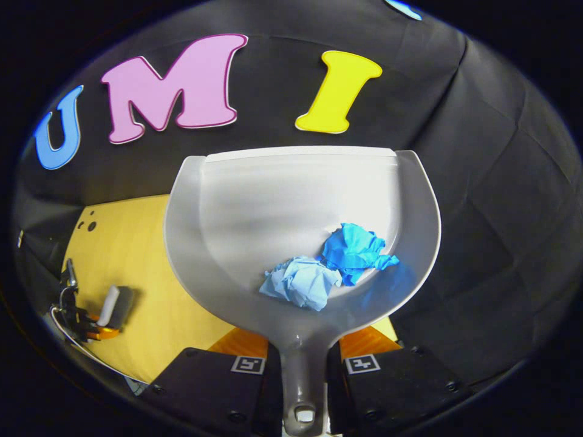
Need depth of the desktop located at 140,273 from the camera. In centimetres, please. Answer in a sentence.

The desktop located at 140,273 is at a depth of 24.9 cm.

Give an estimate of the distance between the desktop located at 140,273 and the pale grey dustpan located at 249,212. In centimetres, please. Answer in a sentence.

The pale grey dustpan located at 249,212 lies at a distance from the desktop located at 140,273 of about 27.3 cm.

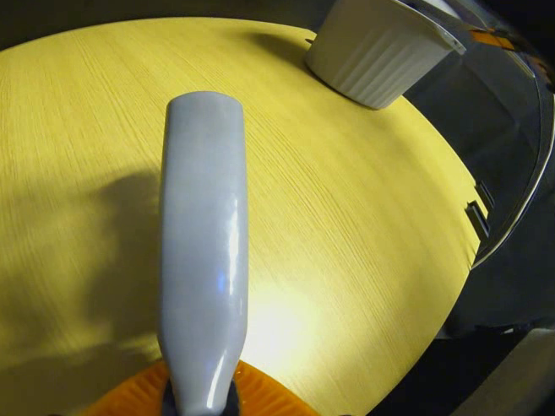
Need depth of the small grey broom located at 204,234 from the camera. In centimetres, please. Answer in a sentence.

The small grey broom located at 204,234 is at a depth of 9.5 cm.

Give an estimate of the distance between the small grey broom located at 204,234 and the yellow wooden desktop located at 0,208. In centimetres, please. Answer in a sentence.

The yellow wooden desktop located at 0,208 lies at a distance from the small grey broom located at 204,234 of about 15.6 cm.

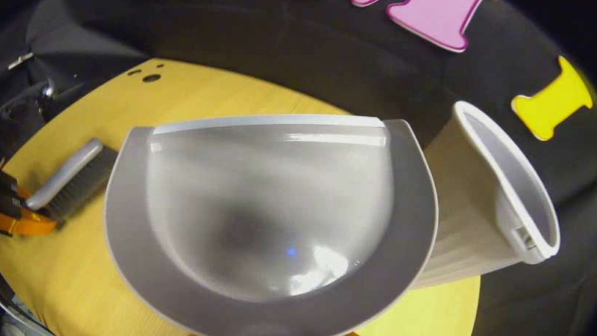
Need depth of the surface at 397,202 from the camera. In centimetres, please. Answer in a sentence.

The surface at 397,202 is at a depth of 15.0 cm.

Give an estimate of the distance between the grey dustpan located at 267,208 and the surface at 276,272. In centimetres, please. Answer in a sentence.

The surface at 276,272 lies at a distance from the grey dustpan located at 267,208 of about 4.6 cm.

